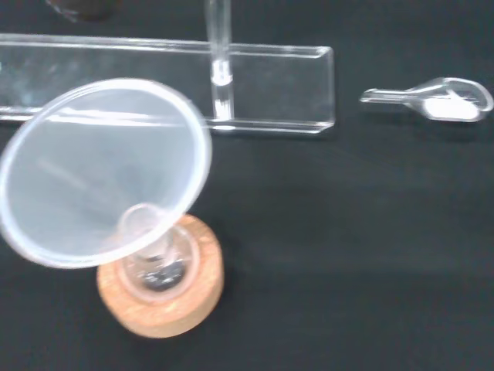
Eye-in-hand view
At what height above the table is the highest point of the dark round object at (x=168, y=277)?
About 3 cm.

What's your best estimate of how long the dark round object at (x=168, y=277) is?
About 3 cm.

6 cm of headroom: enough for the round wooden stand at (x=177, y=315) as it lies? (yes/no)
Yes.

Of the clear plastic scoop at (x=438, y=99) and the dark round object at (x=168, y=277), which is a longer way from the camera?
The clear plastic scoop.

